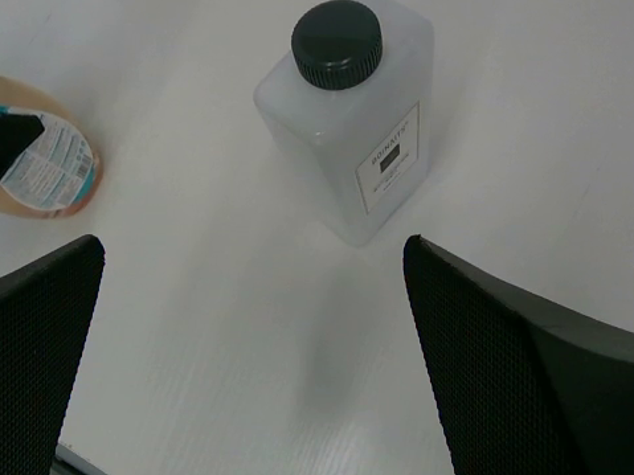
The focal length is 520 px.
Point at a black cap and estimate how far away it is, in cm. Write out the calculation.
Position in the image: (338, 43)
Endpoints: (291, 44), (381, 44)
Size in the image = 381 - 291 = 90 px
Actual size ≈ 3.5 cm
Depth = focal length × actual size / size in the image = 520 × 3.5 / 90 = 20.2 cm
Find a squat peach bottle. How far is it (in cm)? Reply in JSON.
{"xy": [40, 163], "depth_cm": 36.0}
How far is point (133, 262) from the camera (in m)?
0.389
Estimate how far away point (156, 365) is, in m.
0.354
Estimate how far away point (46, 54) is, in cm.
49.9
